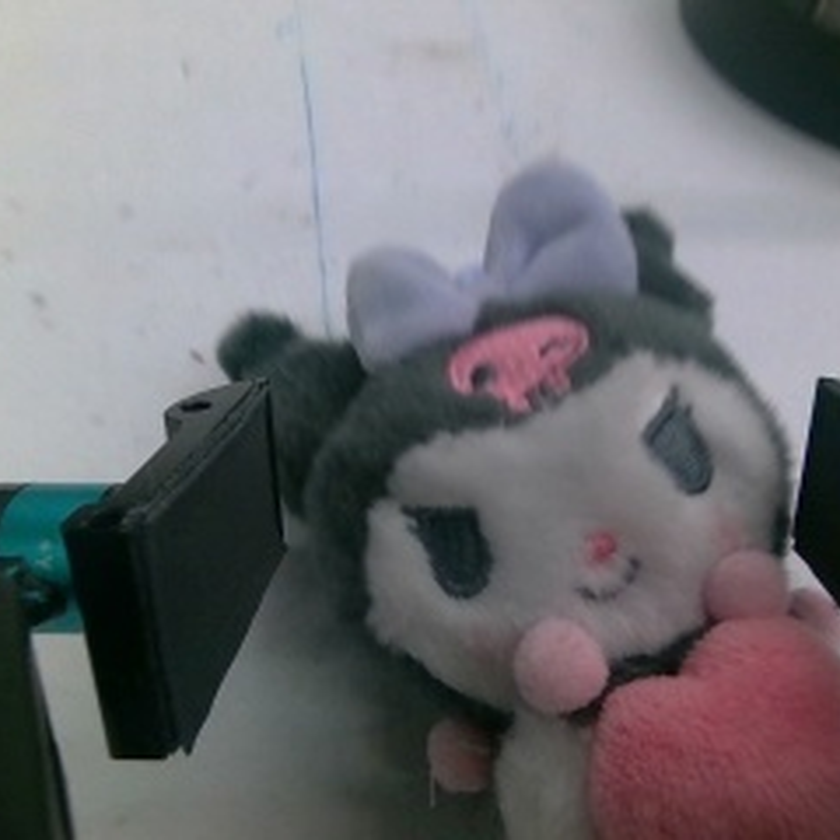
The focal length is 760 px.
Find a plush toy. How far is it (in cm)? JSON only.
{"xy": [530, 449], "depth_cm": 9.7}
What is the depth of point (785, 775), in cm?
6.9
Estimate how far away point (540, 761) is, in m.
0.078
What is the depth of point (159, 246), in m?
0.175
